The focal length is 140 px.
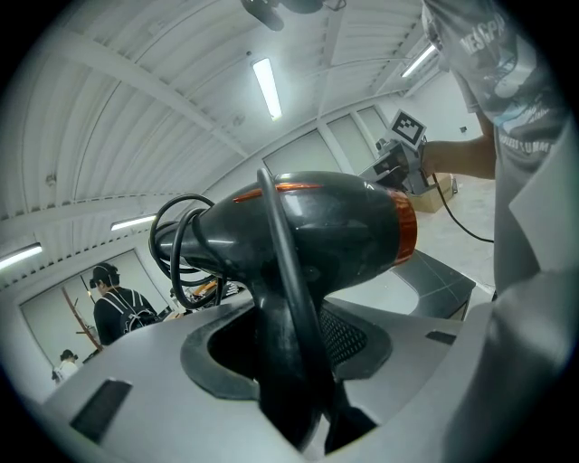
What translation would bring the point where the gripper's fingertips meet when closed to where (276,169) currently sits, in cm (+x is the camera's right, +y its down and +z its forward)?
(-26.5, -159.5, 309.3)

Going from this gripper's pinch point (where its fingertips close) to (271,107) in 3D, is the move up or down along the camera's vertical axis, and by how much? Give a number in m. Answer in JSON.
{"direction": "up", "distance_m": 1.811}

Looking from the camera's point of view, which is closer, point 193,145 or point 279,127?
point 193,145

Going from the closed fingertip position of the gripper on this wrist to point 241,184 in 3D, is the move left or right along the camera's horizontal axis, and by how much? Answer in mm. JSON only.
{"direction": "left", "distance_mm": 1144}

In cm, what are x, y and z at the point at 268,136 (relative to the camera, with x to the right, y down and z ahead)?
(-43.0, -222.6, 278.0)

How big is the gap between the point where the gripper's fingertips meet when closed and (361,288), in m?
0.730

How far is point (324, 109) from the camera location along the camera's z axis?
100.00 inches

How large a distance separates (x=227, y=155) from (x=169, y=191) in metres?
1.520

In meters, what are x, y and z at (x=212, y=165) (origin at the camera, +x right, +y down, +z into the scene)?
(-1.669, -1.473, 2.661)

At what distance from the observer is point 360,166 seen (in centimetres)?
305.2

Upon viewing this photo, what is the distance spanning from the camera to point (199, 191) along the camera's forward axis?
10.037 ft

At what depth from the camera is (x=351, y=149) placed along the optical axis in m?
2.995

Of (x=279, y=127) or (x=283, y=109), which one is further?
(x=279, y=127)

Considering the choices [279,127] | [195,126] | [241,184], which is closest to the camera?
[195,126]

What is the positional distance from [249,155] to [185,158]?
1.419 metres

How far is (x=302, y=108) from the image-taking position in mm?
2316

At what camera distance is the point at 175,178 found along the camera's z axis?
218.7cm

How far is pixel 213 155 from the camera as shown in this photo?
2329mm

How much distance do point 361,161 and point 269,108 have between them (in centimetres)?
263.4

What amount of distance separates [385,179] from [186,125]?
226.4cm

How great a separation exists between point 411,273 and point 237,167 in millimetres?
3665

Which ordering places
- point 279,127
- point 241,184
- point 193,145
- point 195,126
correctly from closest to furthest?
point 195,126 < point 193,145 < point 279,127 < point 241,184

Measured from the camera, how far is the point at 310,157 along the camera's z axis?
311.2cm

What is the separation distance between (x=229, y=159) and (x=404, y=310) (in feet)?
12.007

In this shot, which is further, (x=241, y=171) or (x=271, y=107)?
(x=241, y=171)

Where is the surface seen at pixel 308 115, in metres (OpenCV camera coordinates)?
(0.519, -2.728, 2.600)

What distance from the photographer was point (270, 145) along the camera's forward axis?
300.5cm
